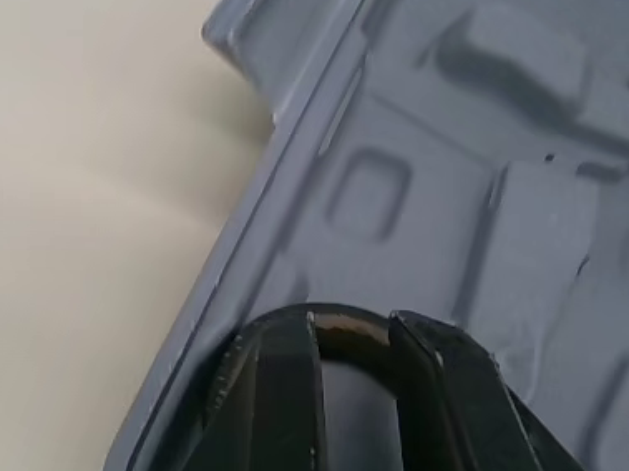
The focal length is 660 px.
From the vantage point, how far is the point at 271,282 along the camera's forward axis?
117 mm

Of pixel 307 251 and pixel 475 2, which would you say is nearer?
pixel 307 251

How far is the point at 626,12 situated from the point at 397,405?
0.449ft

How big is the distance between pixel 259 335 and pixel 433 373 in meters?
0.03

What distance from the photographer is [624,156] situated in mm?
148

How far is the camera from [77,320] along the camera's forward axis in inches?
4.60

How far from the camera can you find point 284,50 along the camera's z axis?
0.414 feet

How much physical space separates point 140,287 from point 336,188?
0.04 m

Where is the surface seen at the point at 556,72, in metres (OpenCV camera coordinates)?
(0.053, -0.036, 0.144)

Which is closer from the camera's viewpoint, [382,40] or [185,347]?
[185,347]

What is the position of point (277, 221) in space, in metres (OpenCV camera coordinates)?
(-0.007, -0.002, 0.117)

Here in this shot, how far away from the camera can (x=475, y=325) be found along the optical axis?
0.373ft

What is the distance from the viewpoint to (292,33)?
128 millimetres

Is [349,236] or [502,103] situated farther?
[502,103]

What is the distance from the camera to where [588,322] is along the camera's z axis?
0.12 m

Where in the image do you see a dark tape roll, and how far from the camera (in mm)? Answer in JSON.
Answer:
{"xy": [349, 325], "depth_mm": 106}

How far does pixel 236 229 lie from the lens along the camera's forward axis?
0.11m

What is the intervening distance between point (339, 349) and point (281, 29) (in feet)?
0.20
